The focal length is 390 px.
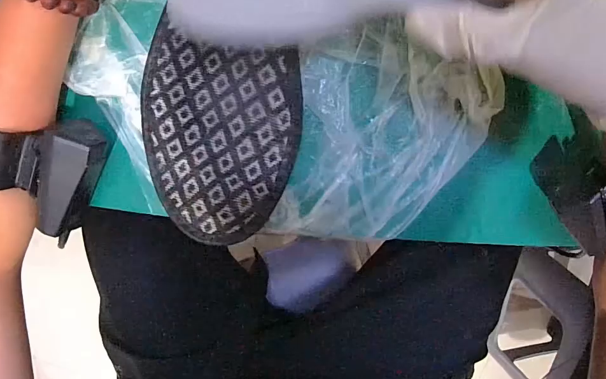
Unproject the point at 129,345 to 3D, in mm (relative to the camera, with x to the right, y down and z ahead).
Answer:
(-200, 193, 409)

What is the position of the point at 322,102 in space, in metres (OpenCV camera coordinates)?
(0.011, -0.047, 0.211)

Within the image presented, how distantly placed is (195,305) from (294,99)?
31.1cm

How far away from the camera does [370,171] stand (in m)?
0.222

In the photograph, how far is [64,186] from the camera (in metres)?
0.182

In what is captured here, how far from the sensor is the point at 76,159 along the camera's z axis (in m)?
0.176

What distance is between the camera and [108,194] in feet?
0.723

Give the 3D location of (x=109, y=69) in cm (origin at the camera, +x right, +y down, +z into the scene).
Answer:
(-11.2, -7.1, 20.1)

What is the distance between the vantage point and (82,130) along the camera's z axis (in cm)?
18.6

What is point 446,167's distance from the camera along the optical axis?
0.223 meters

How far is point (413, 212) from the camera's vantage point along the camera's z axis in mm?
230

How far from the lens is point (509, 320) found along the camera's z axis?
3.678 ft

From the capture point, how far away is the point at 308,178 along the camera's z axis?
0.222m
